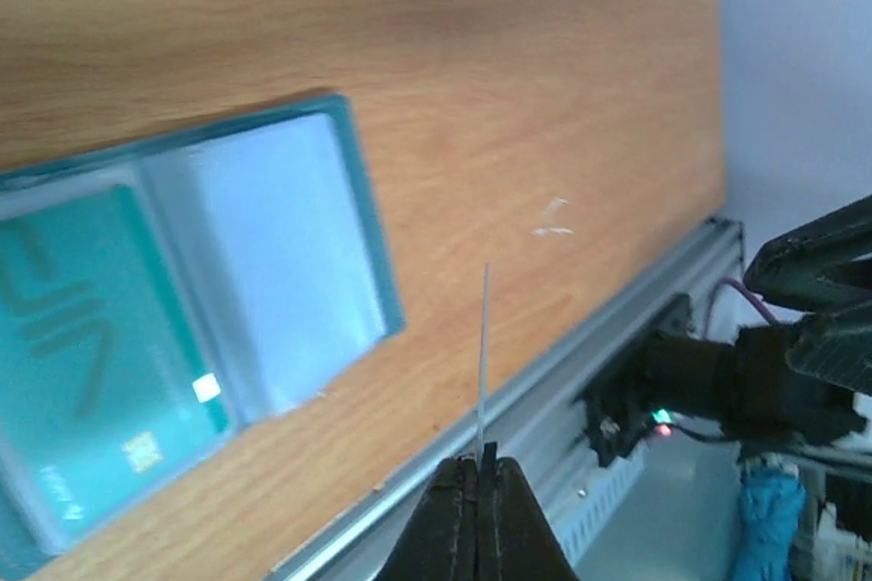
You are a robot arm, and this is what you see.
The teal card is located thirteen centimetres from the end effector's fingertips.
